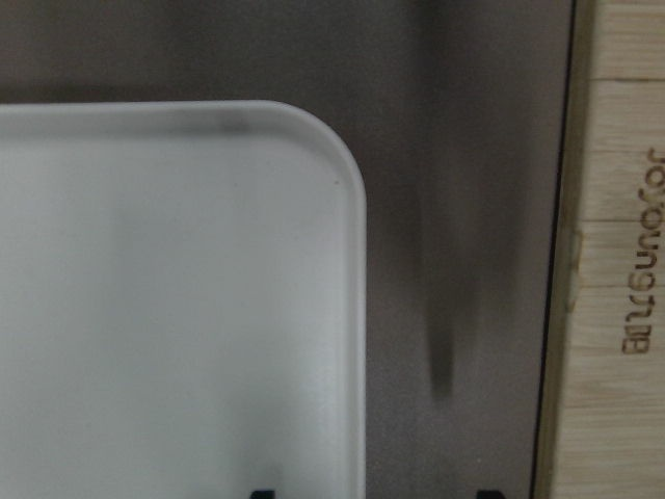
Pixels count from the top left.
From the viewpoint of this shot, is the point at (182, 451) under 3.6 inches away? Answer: No
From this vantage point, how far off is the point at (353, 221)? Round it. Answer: The point at (353, 221) sits about 7 inches away.
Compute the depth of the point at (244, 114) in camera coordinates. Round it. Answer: Somewhere near 7 inches.
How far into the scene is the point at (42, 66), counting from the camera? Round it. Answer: 6 inches or so.
